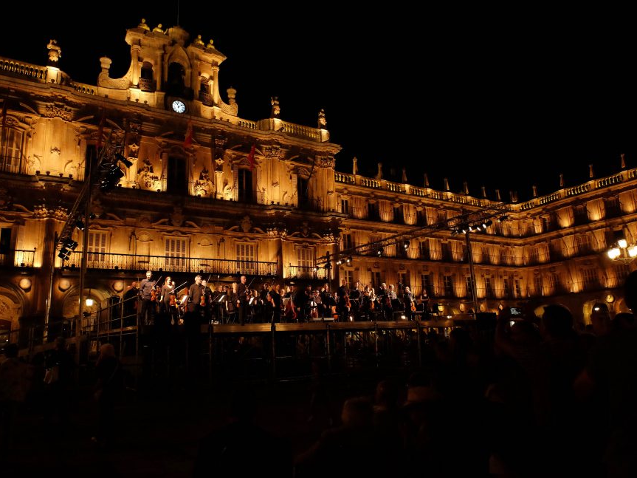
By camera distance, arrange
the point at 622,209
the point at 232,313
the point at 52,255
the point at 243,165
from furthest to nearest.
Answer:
1. the point at 622,209
2. the point at 243,165
3. the point at 52,255
4. the point at 232,313

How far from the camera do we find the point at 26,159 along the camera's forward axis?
21807mm

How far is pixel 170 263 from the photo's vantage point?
77.8 feet

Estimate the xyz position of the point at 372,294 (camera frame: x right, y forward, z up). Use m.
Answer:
(2.31, 21.22, -2.38)

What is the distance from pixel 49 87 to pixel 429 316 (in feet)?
67.0

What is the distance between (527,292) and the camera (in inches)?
1794

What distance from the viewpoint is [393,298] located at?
21535mm

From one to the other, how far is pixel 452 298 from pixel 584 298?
11.2 metres

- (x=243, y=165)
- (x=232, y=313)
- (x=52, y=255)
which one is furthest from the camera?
(x=243, y=165)

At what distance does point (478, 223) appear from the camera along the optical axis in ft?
74.5

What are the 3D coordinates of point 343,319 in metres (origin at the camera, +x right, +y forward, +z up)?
(1.01, 19.83, -3.24)

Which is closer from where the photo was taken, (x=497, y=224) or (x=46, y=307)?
(x=46, y=307)

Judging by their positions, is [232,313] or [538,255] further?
[538,255]

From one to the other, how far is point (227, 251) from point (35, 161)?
9.76 metres

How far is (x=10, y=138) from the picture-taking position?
2168 cm

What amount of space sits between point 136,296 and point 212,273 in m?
11.3

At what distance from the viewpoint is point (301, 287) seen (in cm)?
2663

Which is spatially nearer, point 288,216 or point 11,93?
point 11,93

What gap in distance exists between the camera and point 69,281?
21049 mm

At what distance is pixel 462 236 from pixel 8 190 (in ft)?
111

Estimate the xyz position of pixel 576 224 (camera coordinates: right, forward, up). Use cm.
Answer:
(2224, 4288, 127)

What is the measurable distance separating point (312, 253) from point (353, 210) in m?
9.69

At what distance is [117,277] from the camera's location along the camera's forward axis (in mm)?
22042
